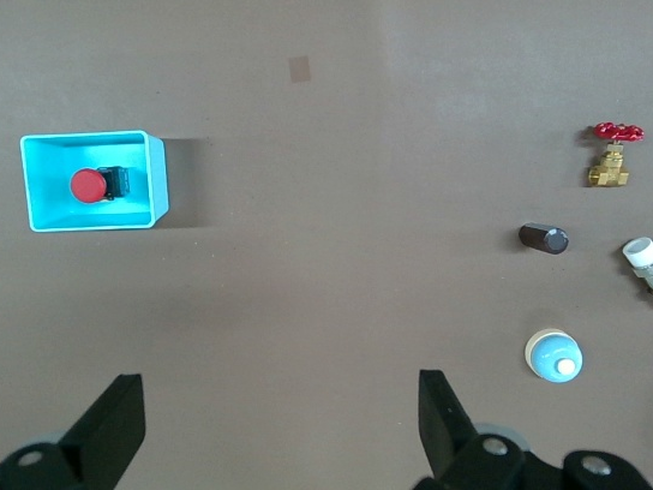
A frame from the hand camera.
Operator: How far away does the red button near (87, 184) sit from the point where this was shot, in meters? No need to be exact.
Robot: 0.51
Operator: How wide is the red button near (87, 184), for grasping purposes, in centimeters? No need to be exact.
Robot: 4
